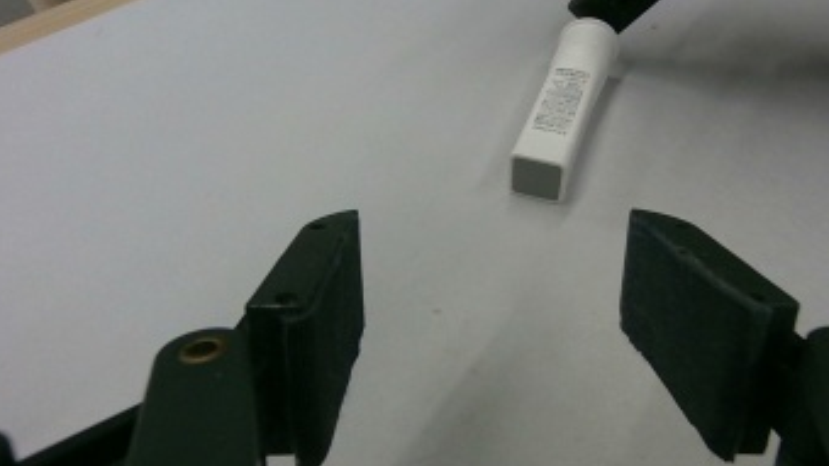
To fit around the small white tube, the fingers should spread 2 centimeters.
The z-distance from the camera to the small white tube is 21 centimeters.
